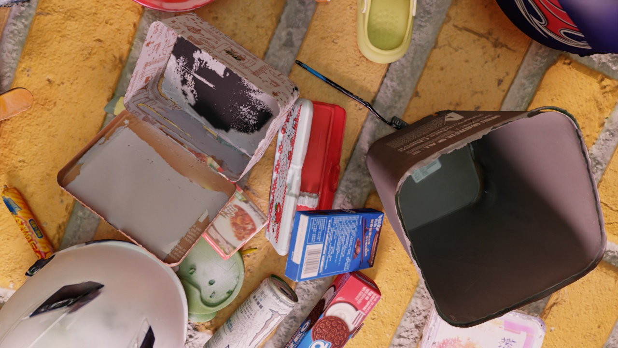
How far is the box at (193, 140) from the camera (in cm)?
54.1
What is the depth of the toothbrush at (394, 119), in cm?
61.7
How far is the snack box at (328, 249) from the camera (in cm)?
59.4
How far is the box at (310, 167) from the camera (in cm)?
58.4
